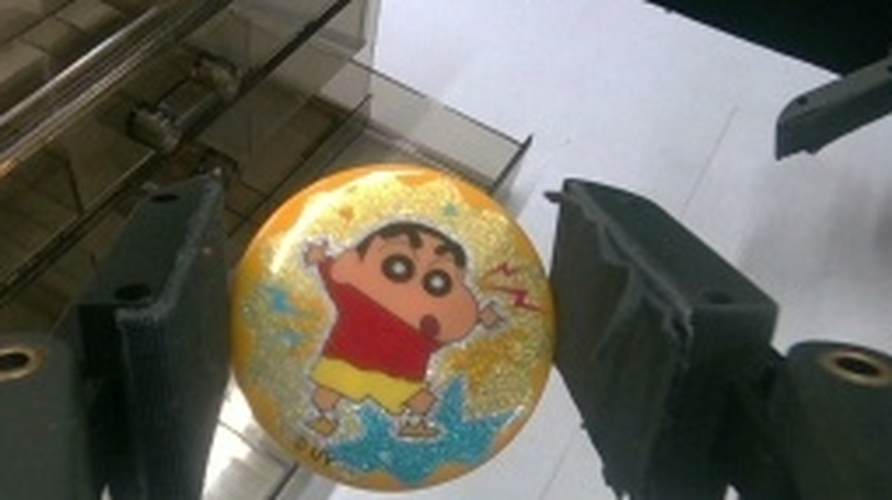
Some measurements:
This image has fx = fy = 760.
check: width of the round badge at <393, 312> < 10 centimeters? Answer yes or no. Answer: yes
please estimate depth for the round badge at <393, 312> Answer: 9 centimeters
